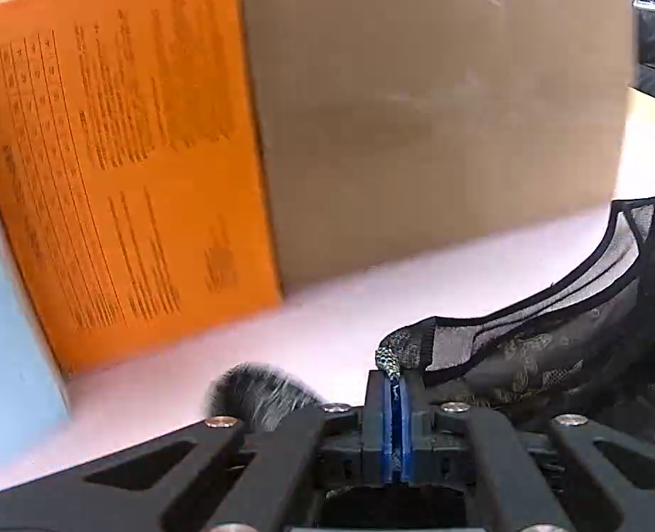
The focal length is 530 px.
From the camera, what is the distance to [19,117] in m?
0.26

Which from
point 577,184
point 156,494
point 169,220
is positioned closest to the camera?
point 156,494

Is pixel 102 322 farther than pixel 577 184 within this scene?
No

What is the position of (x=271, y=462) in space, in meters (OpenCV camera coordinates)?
(-0.010, 0.032, 0.083)

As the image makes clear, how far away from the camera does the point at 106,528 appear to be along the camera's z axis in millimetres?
63

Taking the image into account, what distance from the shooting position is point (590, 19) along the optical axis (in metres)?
0.40

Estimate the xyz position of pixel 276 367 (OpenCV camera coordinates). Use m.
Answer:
(-0.034, 0.067, 0.349)

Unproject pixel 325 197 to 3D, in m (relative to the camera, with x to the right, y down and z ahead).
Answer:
(-0.002, -0.050, 0.386)

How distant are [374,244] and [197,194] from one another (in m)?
0.15

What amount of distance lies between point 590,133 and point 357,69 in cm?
25.5

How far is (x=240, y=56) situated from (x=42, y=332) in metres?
0.22

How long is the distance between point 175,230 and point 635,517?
1.046ft

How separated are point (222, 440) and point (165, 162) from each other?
259 millimetres

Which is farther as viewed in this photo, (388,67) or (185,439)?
(388,67)

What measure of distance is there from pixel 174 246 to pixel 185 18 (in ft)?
0.48

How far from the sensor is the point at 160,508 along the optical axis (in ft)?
0.23

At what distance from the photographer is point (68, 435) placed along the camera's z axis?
0.30 meters

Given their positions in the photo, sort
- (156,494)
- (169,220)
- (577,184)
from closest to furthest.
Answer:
(156,494) → (169,220) → (577,184)

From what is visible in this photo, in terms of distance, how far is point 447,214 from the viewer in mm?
435

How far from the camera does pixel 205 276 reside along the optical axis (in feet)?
1.19

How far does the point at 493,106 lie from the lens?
1.321 feet

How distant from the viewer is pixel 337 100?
1.167 feet

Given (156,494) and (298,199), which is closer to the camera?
(156,494)
